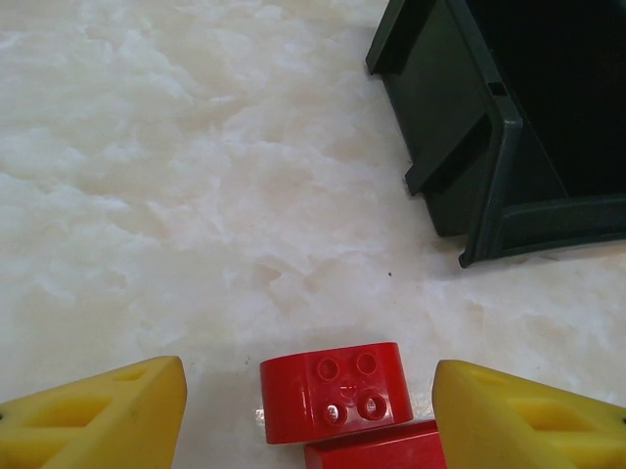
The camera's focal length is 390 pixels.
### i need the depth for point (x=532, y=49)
approx. 0.253 m

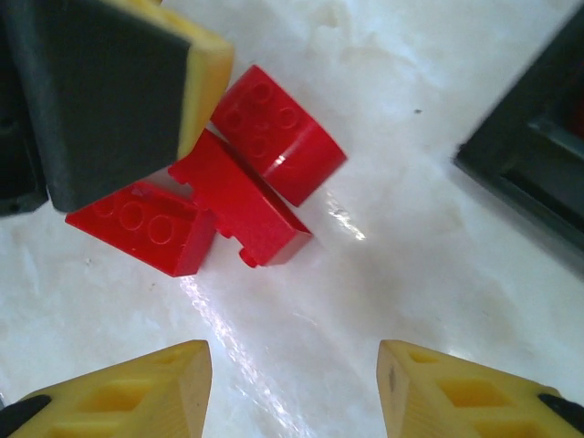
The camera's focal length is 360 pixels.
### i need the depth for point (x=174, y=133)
approx. 0.100 m

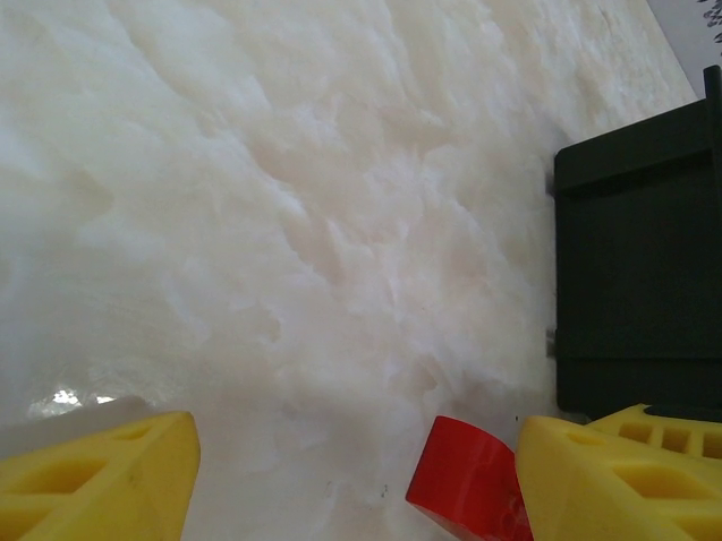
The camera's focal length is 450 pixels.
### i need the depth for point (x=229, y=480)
approx. 0.111 m

